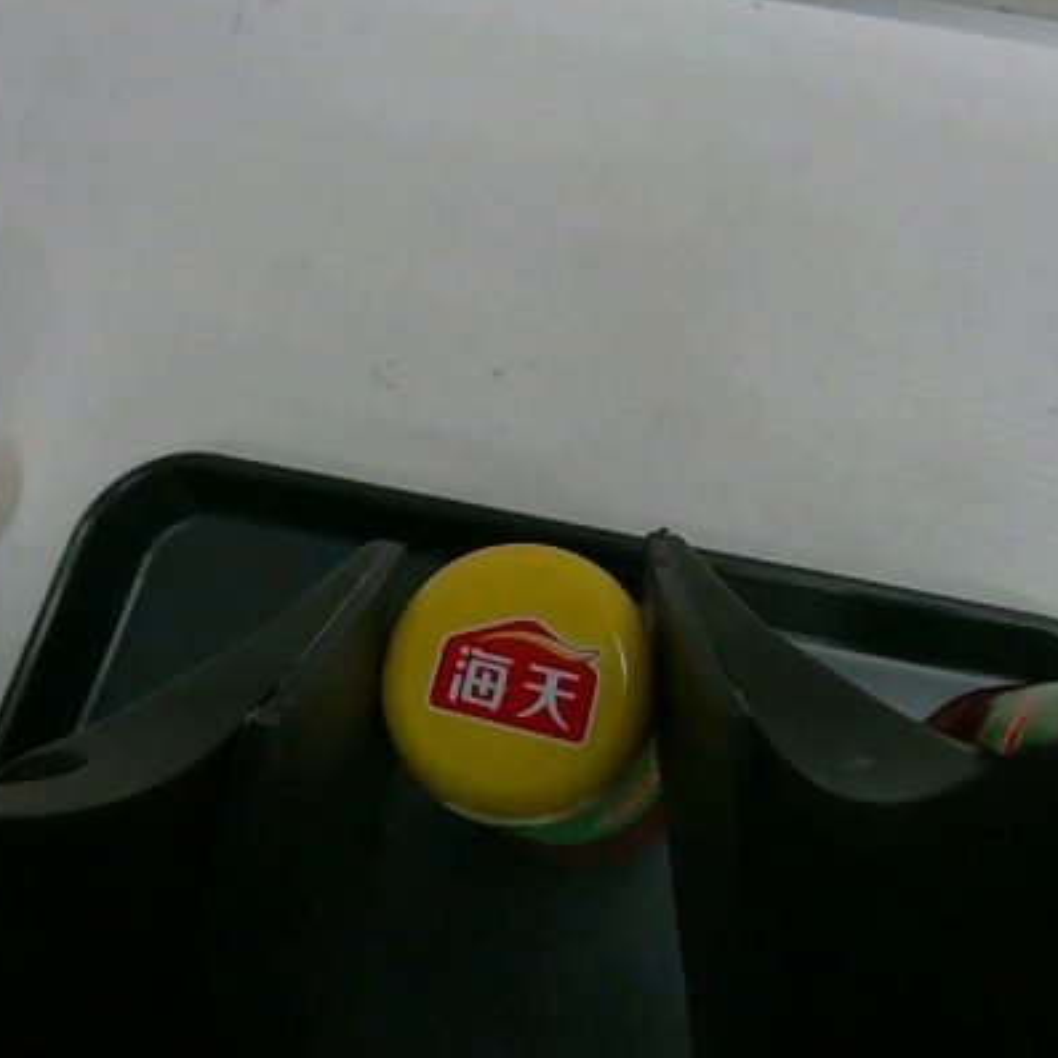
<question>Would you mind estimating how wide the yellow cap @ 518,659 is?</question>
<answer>Around 3.1 centimeters.</answer>
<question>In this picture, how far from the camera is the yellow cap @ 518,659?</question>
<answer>Around 12.1 centimeters.</answer>
